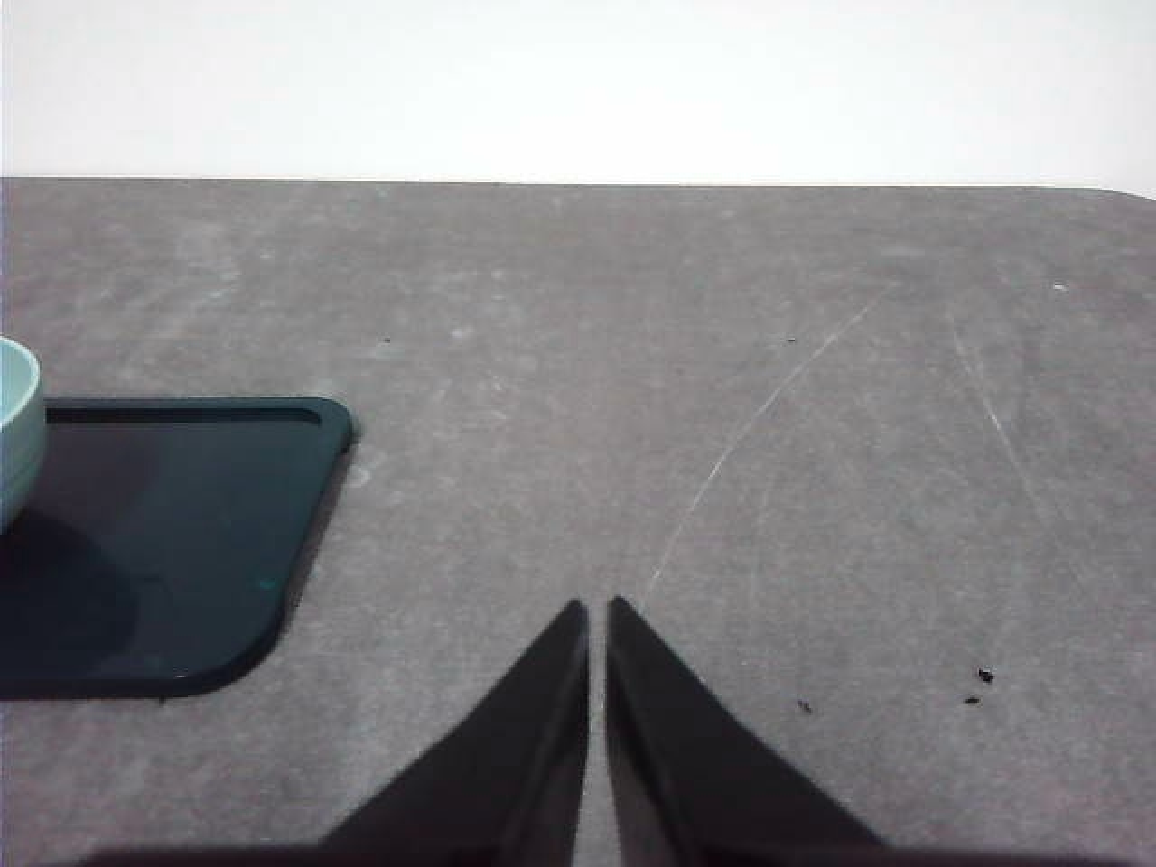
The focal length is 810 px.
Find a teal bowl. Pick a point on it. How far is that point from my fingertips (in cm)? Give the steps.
Where the fingertips would meet: pixel (598, 626), depth ≈ 12.3 cm
Teal bowl: pixel (22, 396), depth ≈ 29.7 cm
Ahead = object depth - fingertip depth = 29.7 - 12.3 = 17.4 cm
Right of the fingertips ≈ -20.8 cm
Down from the fingertips ≈ -4.2 cm
Straight-line distance = sqrt(ahead^2 + right^2 + down^2) = sqrt(17.4^2 + (-20.8)^2 + (-4.2)^2) = 27.4 cm
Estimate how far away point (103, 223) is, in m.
0.582
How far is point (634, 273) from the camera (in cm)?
53.0
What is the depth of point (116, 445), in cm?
35.4
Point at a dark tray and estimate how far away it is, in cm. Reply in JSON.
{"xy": [154, 546], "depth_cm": 30.0}
